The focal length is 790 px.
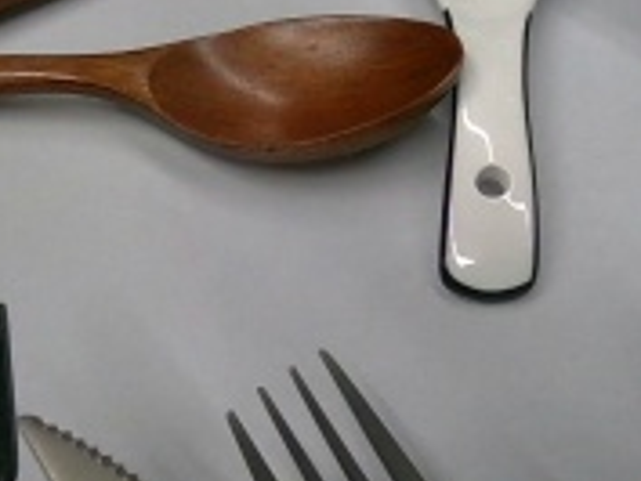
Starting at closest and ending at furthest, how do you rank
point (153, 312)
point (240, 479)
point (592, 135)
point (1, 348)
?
1. point (1, 348)
2. point (240, 479)
3. point (153, 312)
4. point (592, 135)

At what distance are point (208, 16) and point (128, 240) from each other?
0.070 meters

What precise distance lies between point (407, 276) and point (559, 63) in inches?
2.66

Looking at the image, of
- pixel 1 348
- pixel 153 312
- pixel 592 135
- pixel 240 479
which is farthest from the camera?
pixel 592 135

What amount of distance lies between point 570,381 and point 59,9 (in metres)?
0.154

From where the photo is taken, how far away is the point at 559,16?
0.618ft

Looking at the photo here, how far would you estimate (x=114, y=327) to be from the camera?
0.142 meters

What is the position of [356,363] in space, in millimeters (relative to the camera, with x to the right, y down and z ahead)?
(6, 21, 135)

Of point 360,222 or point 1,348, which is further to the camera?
point 360,222

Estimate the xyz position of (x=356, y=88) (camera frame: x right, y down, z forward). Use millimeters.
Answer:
(7, -30, 157)

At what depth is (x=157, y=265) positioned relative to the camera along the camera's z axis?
151 millimetres

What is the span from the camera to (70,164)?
0.169 metres

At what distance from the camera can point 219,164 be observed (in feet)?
0.543

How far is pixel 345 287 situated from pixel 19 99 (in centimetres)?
9.3

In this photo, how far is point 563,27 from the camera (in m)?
0.186

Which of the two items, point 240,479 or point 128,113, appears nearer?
point 240,479

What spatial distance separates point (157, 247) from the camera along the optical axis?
15.3 centimetres

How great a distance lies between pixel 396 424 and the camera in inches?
5.03

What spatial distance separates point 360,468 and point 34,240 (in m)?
0.080

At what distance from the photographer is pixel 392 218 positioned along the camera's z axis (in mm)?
154

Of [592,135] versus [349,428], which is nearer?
[349,428]

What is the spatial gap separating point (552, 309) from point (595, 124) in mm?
48

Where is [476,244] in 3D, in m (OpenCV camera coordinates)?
(0.028, 0.001, 0.144)
